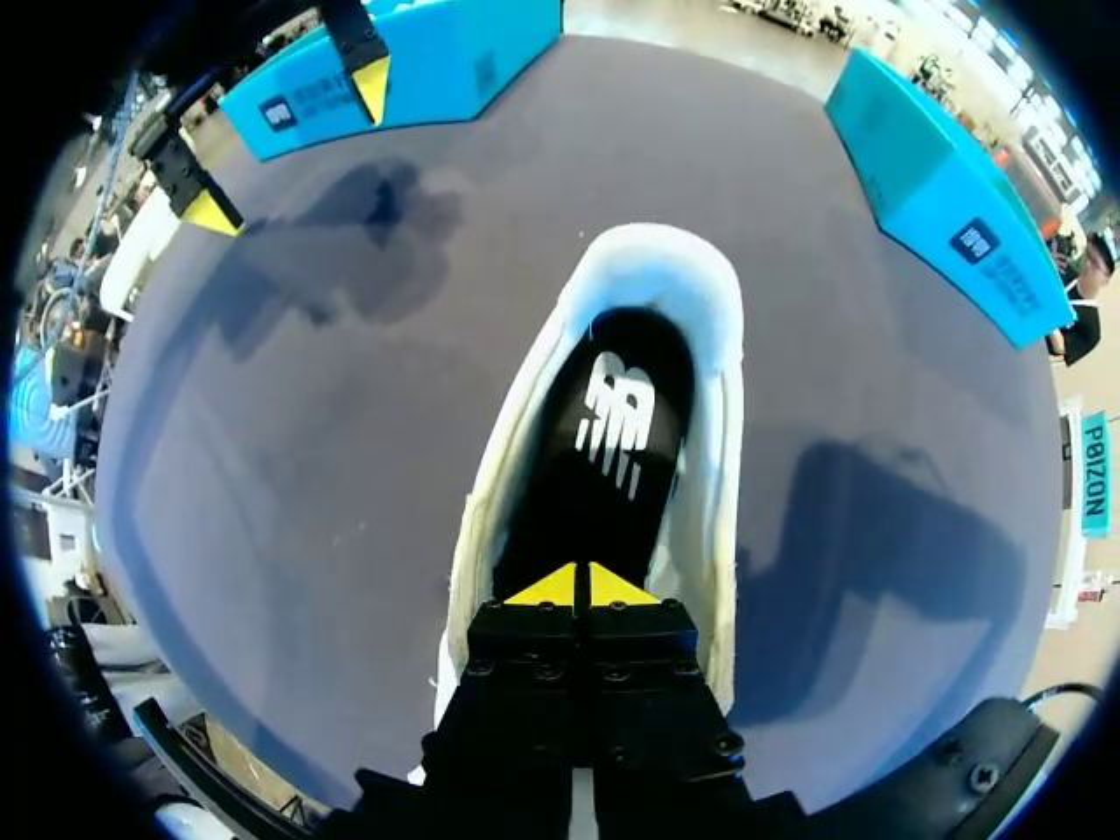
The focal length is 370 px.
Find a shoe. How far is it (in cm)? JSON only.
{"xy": [608, 468], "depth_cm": 13.0}
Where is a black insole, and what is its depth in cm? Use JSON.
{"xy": [613, 429], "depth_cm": 13.1}
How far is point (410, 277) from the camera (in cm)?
20.5
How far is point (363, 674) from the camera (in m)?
0.15
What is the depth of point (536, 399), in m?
0.11
